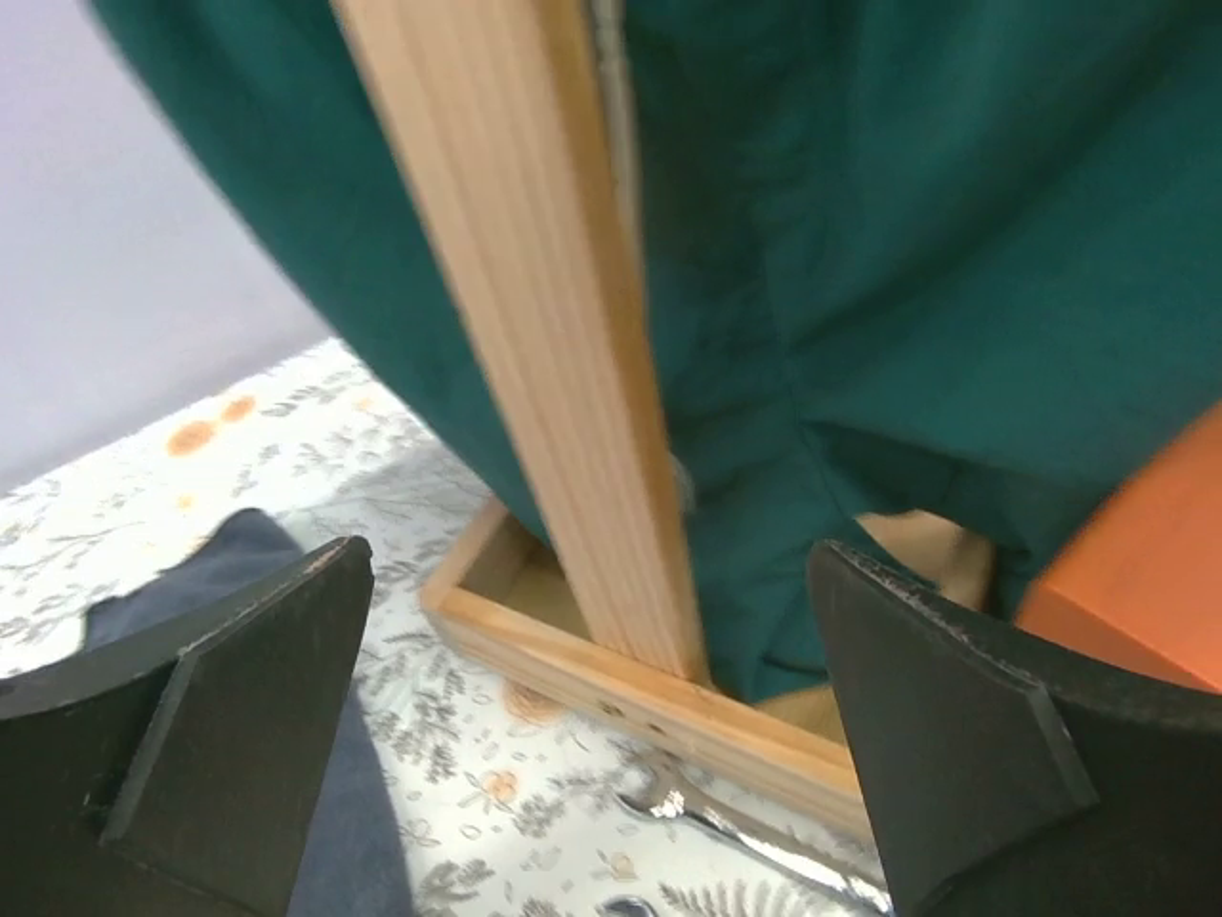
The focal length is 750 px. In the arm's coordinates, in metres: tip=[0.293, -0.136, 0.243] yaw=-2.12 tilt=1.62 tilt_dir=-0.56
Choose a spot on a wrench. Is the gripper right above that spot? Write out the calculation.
Wrench: pixel (669, 797)
Going straight down, the gripper lands at: (679, 865)
Gap right in the picture ≈ -0.003 m
Gap up in the picture ≈ 0.028 m
Picture right, in the arm's axes = (cos(yaw), sin(yaw)) = (cos(-2.12), sin(-2.12)) = (-0.522, -0.853)
Picture up, in the arm's axes = (-sin(yaw), cos(yaw)) = (0.853, -0.522)
Move = gap right × picture right + gap up × picture up = -0.003 × (-0.522, -0.853) + 0.028 × (0.853, -0.522) = (0.025, -0.012) m
New position = tip + move = (0.293, -0.136) + (0.025, -0.012) = (0.318, -0.148) m
Length of the move = √(0.025² + (-0.012)²) = 0.028 m
Lined up (within 0.02 m)? 0.028 ≥ 0.02, so no
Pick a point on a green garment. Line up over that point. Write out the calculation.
Green garment: pixel (936, 218)
Going straight down, the gripper lands at: (679, 865)
Gap right in the picture ≈ 0.097 m
Gap up in the picture ≈ 0.103 m
Picture right, in the arm's axes = (cos(yaw), sin(yaw)) = (cos(-2.12), sin(-2.12)) = (-0.522, -0.853)
Picture up, in the arm's axes = (-sin(yaw), cos(yaw)) = (0.853, -0.522)
Move = gap right × picture right + gap up × picture up = 0.097 × (-0.522, -0.853) + 0.103 × (0.853, -0.522) = (0.037, -0.137) m
New position = tip + move = (0.293, -0.136) + (0.037, -0.137) = (0.330, -0.273) m
Length of the move = √(0.037² + (-0.137)²) = 0.142 m
Already lined up (within 0.02 m)? 0.142 ≥ 0.02, so no
